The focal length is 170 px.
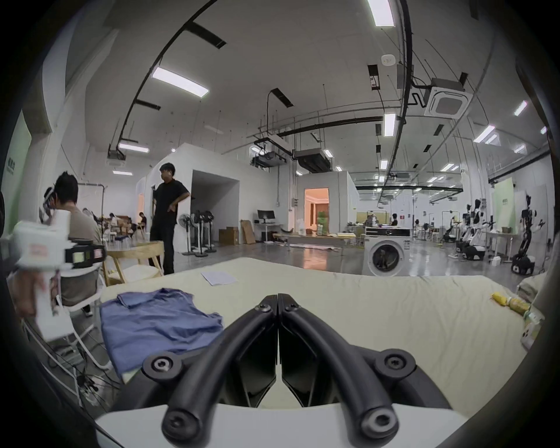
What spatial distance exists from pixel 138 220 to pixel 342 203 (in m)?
9.438

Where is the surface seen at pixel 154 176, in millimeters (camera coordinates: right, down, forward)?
(-5348, -2032, 5538)

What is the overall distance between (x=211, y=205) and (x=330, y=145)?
6.866 m

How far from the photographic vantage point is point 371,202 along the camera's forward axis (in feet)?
25.153

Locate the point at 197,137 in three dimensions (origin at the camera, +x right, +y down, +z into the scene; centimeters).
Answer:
(-431.2, -453.3, 716.2)

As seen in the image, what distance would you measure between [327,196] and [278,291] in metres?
6.981

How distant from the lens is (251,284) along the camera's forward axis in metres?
0.829

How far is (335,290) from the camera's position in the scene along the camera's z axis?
76.4 centimetres

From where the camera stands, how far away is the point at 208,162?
462.3cm

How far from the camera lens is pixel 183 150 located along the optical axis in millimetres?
3895

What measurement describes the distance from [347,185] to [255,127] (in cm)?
493.9

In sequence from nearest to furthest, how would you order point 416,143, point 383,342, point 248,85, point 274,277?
point 383,342 < point 274,277 < point 248,85 < point 416,143

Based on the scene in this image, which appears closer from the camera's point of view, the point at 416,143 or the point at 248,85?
the point at 248,85

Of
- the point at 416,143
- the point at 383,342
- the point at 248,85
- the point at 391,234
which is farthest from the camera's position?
the point at 416,143

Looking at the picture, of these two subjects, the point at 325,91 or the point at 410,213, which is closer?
the point at 325,91

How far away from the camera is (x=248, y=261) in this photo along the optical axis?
4.237 feet

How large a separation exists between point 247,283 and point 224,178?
17.432 feet

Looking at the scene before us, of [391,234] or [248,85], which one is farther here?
[248,85]

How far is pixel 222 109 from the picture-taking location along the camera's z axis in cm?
531.5

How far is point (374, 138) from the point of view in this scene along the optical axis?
270.09 inches

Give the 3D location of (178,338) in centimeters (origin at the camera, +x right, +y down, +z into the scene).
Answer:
(-27.9, 31.2, 32.6)

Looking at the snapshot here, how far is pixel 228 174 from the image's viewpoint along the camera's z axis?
5.311 m

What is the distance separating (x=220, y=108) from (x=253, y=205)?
13.863 feet
